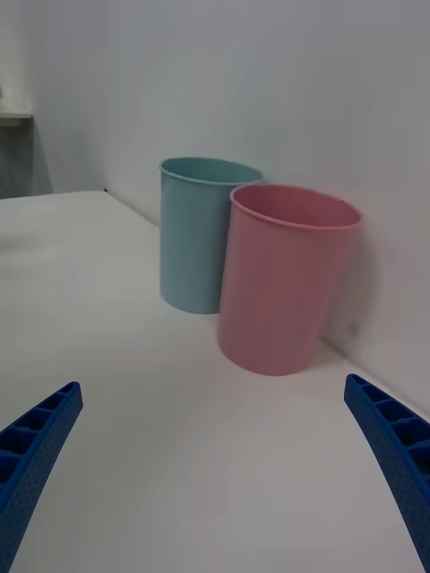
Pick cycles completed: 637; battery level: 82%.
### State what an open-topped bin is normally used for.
Holding rubbish or small items.

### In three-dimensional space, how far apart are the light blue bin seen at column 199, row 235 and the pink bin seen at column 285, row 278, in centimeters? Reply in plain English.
From the light blue bin seen at column 199, row 235 to the pink bin seen at column 285, row 278 it is 16.3 cm.

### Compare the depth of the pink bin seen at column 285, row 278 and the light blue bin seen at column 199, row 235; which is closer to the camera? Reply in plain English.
Of the pink bin seen at column 285, row 278 and the light blue bin seen at column 199, row 235, the lower depth value goes to the pink bin.

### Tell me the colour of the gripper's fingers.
The gripper's fingers are dark blue.

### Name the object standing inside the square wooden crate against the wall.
There's no wooden crate; two round bins stand against the wall.

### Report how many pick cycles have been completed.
637 pick cycles.

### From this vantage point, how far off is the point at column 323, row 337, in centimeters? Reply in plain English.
The distance between the camera and the point at column 323, row 337 comes out to 56.4 cm.

